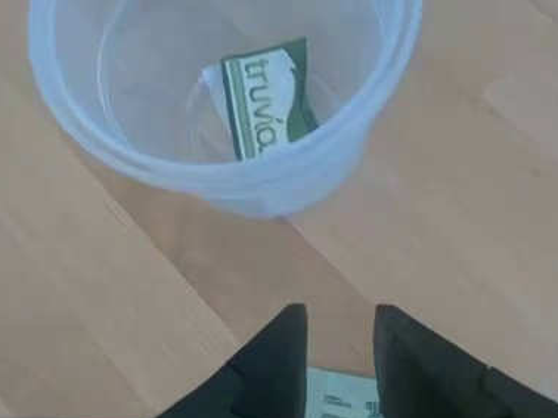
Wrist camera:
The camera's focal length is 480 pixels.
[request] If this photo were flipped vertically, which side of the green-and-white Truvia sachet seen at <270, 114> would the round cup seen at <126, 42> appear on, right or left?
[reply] left
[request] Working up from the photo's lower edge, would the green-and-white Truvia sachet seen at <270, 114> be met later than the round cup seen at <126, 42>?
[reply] no
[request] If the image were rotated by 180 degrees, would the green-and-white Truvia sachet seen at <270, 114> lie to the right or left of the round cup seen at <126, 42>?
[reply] left
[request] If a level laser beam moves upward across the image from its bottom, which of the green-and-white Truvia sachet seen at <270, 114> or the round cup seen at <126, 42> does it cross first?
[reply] the green-and-white Truvia sachet
